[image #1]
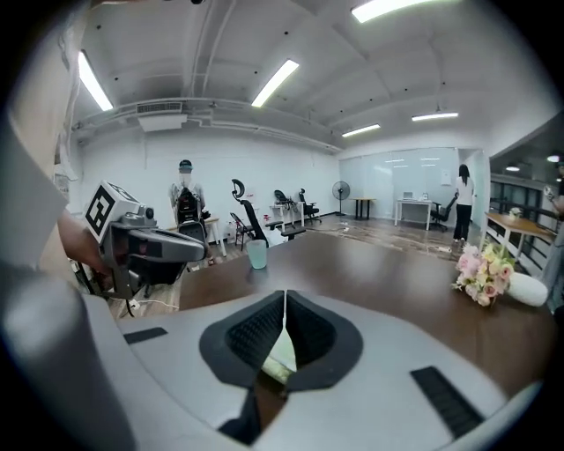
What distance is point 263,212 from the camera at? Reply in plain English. I'd say 370 centimeters.
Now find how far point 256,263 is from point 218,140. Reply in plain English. Roughly 353 centimeters in a straight line.
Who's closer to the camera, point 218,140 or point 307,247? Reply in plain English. That's point 307,247.
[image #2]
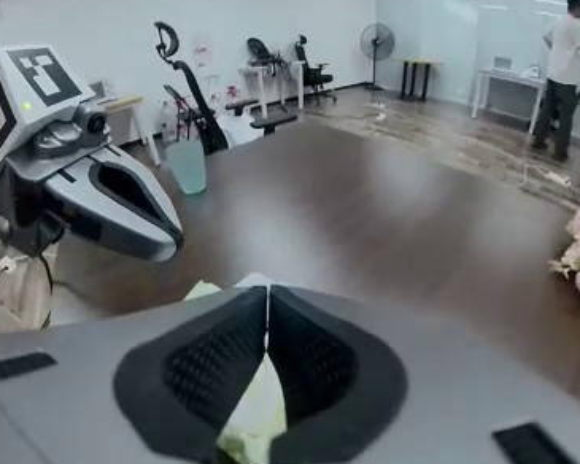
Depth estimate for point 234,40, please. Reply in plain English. 264 centimeters from the camera.
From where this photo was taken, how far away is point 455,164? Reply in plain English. 201 centimeters from the camera.
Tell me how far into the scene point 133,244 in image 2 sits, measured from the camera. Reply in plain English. It's 15 centimeters away.
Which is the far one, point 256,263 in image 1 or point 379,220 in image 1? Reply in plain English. Point 379,220 in image 1 is further away.
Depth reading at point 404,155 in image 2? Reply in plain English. I'd estimate 56 centimeters.
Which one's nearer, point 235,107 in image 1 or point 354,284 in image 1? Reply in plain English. Looks like point 354,284 in image 1.
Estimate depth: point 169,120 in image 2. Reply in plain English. Point 169,120 in image 2 sits about 266 centimeters away.
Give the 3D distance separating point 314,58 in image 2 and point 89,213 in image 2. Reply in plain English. roughly 466 centimeters
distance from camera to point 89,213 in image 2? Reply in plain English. 13 centimeters, roughly.
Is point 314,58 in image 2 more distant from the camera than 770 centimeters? No.
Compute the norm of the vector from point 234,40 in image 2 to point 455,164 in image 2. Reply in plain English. That's roughly 325 centimeters.
